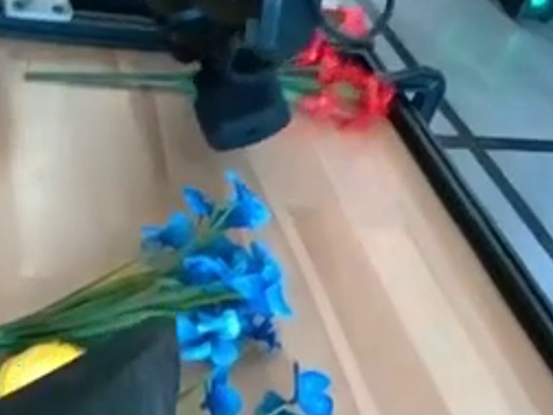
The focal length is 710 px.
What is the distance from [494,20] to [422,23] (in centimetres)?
48.5

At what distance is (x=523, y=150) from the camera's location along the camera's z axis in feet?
8.101

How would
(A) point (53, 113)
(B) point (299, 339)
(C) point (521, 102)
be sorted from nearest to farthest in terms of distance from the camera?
1. (B) point (299, 339)
2. (A) point (53, 113)
3. (C) point (521, 102)

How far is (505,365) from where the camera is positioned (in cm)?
47.6

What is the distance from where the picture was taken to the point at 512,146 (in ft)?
8.111

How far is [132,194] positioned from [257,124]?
101 mm

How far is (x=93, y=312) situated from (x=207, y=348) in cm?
6.9

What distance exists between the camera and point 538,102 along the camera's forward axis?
9.188 feet

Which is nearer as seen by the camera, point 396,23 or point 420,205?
point 420,205

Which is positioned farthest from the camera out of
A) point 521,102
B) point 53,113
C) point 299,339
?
point 521,102

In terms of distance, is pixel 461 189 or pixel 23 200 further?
pixel 461 189

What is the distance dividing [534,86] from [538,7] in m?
0.693

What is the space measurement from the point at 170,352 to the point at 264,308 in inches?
11.56

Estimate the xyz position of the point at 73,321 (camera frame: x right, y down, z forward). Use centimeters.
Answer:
(-10.8, 6.1, 38.7)

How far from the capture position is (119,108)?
0.560 m

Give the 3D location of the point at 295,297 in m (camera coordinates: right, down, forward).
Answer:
(0.013, 0.059, 0.466)

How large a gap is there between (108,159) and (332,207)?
16.8 cm

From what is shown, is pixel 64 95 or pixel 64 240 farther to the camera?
pixel 64 95

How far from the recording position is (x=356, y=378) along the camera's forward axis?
1.412ft

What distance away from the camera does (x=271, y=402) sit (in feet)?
1.297

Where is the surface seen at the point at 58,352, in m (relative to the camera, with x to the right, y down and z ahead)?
(-0.110, 0.073, 0.365)

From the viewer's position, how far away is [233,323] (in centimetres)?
37.5

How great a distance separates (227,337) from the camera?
0.374 meters
